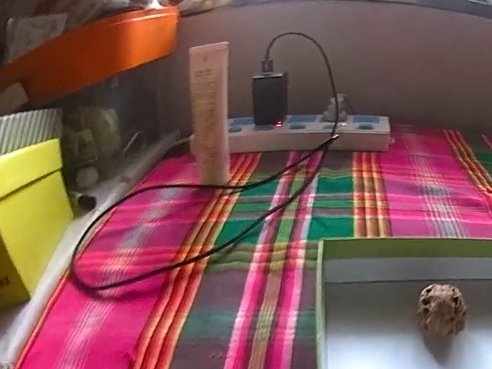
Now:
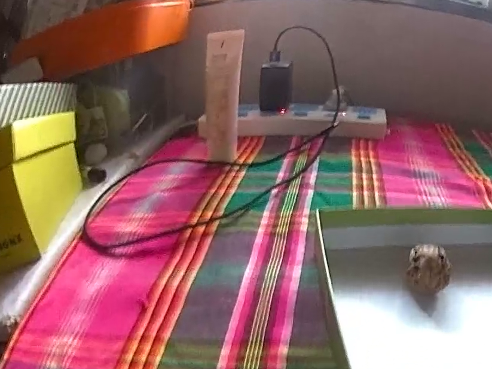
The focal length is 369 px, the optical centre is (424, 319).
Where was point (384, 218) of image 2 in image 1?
[390, 249]
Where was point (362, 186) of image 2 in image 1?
[364, 208]
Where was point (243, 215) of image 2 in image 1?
[234, 248]
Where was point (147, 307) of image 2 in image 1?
[134, 362]
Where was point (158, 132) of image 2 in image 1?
[150, 152]
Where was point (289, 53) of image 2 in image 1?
[282, 62]
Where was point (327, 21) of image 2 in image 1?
[322, 25]
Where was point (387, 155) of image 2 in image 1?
[391, 168]
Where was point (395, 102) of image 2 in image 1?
[398, 109]
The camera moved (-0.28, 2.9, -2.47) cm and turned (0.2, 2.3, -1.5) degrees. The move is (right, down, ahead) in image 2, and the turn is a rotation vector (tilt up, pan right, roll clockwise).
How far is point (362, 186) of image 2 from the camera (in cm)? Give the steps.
Same point in image 1: (364, 208)
Lens distortion: too large to triangulate
Depth by eye ≈ 32.9 cm
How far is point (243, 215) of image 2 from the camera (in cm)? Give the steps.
Same point in image 1: (234, 248)
Lens distortion: too large to triangulate
Depth by eye ≈ 26.8 cm
